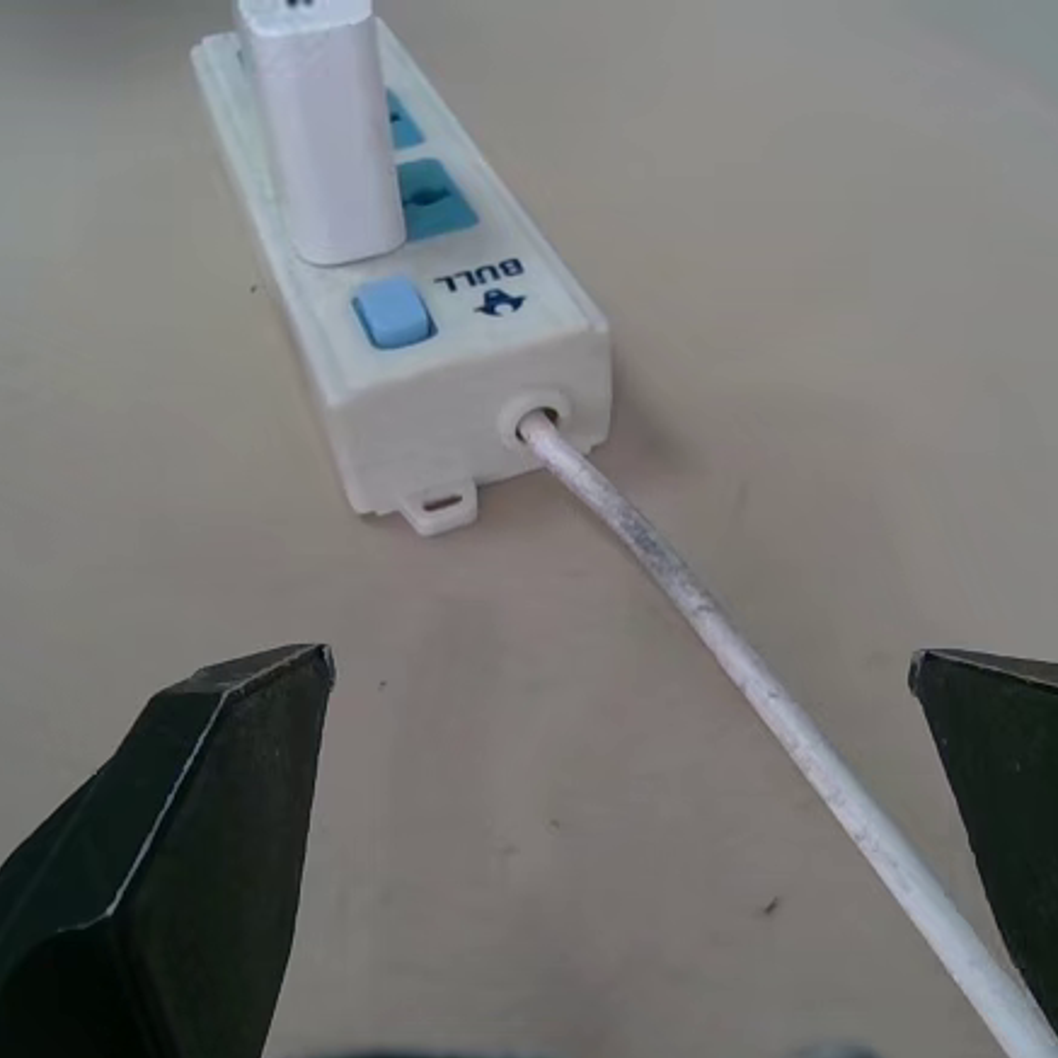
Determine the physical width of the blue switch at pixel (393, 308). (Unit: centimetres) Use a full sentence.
To grasp the blue switch at pixel (393, 308), the gripper must open about 1.3 cm.

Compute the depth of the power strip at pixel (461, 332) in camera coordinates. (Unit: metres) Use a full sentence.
Seen from the camera, the power strip at pixel (461, 332) lies at a depth of 0.187 m.

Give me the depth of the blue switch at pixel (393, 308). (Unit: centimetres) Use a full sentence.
The z-distance from the camera to the blue switch at pixel (393, 308) is 18.7 cm.

